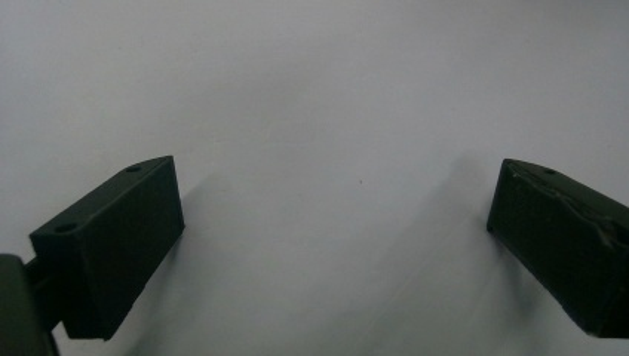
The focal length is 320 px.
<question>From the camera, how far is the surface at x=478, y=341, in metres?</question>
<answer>It's 0.085 metres away.</answer>
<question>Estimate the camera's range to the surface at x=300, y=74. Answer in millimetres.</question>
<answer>Roughly 121 millimetres from the viewpoint.</answer>
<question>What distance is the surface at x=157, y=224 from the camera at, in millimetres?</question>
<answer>It's about 76 millimetres away.</answer>
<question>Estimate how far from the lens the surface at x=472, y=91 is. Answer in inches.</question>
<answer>The surface at x=472, y=91 sits about 4.7 inches away.</answer>
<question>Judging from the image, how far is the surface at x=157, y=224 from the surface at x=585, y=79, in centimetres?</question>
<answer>It comes to 15.8 centimetres.</answer>
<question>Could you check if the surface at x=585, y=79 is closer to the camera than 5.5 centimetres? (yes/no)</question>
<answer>No</answer>
